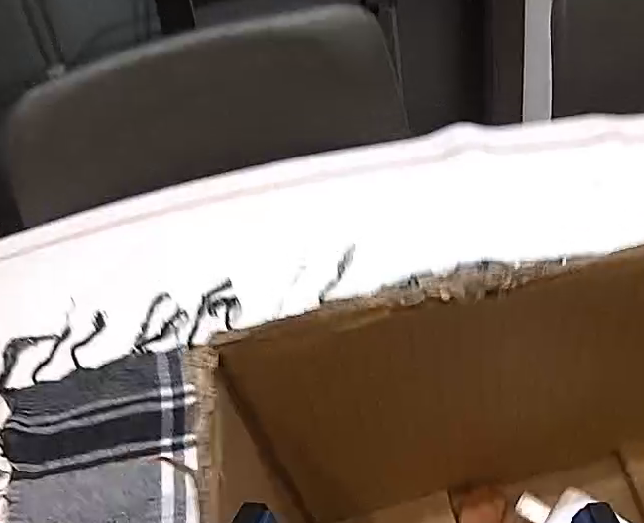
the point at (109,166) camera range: 538 mm.
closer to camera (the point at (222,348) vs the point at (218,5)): The point at (222,348).
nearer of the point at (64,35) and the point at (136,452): The point at (136,452).
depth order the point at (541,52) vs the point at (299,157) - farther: The point at (541,52).
